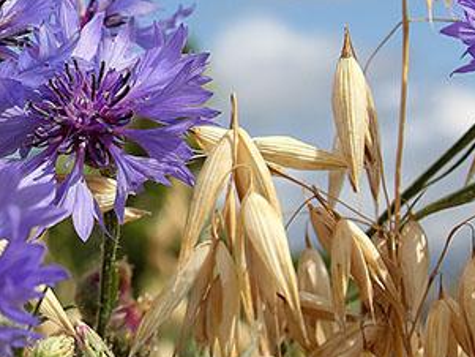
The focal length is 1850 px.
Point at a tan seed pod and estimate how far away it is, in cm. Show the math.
Pixel: (351, 109)
Endpoints: (346, 30), (355, 188)
Apparent size = sqrt((355 - 346)**2 + (188 - 30)**2) = 158 px
Real size ~ 2.5 cm
Distance = focal length * real size / apparent size = 1850 * 2.5 / 158 = 29.3 cm
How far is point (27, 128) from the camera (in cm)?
30.7
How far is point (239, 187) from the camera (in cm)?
28.2
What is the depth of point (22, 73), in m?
0.295
